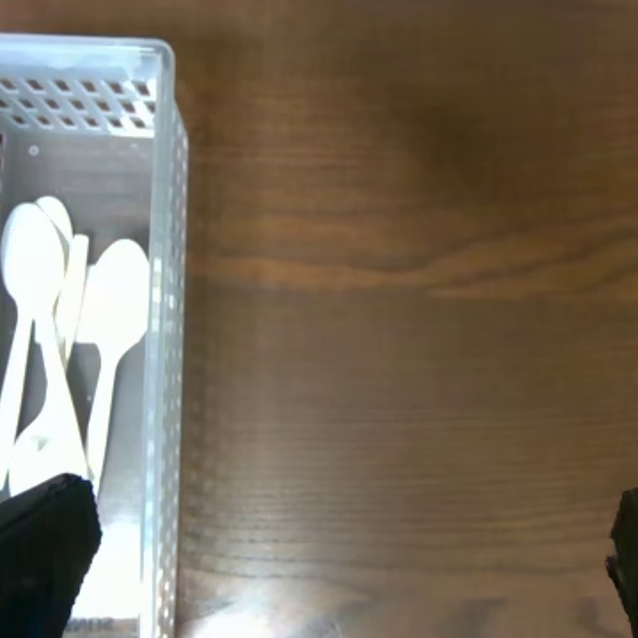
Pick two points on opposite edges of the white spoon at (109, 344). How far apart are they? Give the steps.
Actual span ≈ 13.2 cm
Endpoints: (89, 467), (127, 239)
Span in pixels = √((127 - 89)² + (467 - 239)²) = 231 px
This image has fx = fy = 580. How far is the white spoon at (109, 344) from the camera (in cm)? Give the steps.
Distance from the camera = focal length × actual span / span in pixels = 580 × 13.2 / 231 = 33.1 cm
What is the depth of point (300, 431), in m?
0.343
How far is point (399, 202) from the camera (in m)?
0.354
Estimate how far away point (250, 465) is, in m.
0.340
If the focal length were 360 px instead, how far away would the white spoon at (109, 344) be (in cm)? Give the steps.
Distance from the camera = focal length × actual span / span in pixels = 360 × 13.2 / 231 = 20.6 cm
